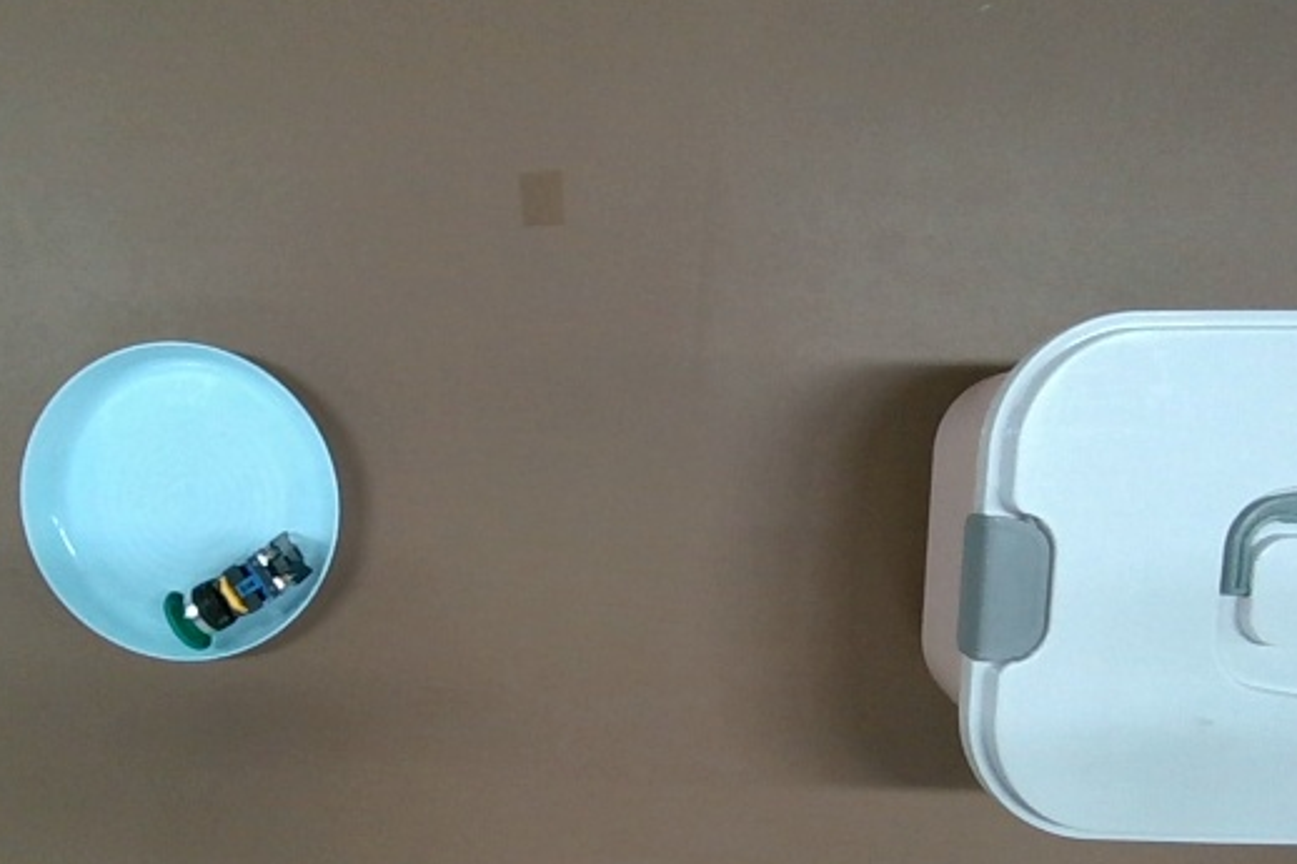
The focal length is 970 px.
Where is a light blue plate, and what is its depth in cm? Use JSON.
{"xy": [174, 457], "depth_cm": 57.1}
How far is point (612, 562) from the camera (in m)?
0.577
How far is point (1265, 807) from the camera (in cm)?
42.8
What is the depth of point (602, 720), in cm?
59.1
